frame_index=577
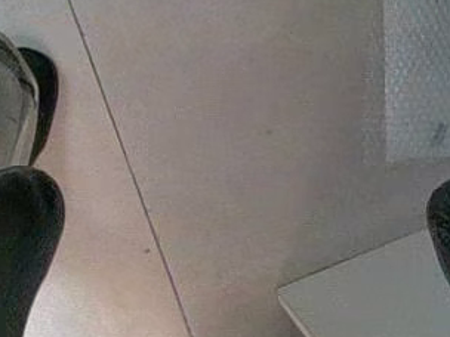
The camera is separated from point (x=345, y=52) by 607 mm.
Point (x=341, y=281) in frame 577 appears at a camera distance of 645 mm.
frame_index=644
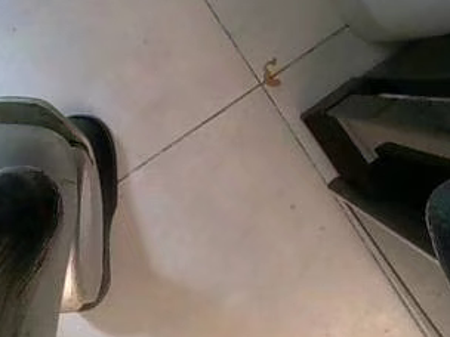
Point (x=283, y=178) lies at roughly 640 mm from the camera.
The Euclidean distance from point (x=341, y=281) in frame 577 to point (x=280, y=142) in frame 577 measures 161 mm.
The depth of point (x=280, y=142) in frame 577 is 624 mm.
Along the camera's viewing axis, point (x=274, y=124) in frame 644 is 628 mm out.
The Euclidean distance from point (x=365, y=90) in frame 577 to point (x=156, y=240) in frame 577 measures 266 mm.
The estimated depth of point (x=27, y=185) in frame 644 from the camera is 92 mm.
